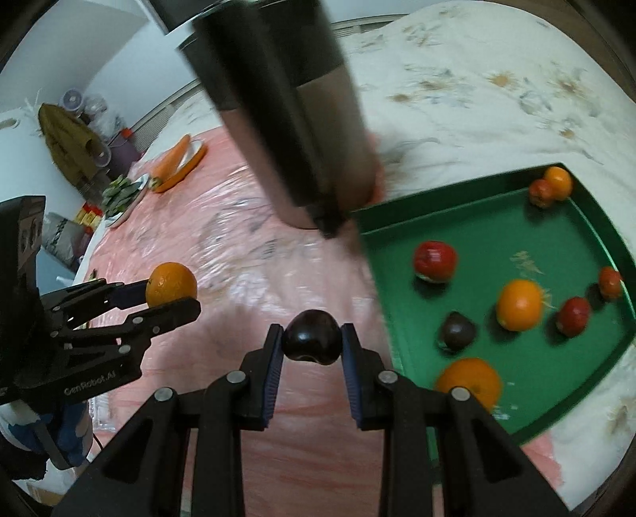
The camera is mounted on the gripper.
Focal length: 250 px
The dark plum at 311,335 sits one hundred six millimetres from the camera.
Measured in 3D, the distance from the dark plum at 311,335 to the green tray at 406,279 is one hundred eighteen millimetres.
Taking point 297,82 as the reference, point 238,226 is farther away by one hundred sixty-three millimetres.
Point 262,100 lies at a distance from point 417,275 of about one hundred fifty-nine millimetres.
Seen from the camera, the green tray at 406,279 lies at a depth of one hundred ninety-two millimetres.
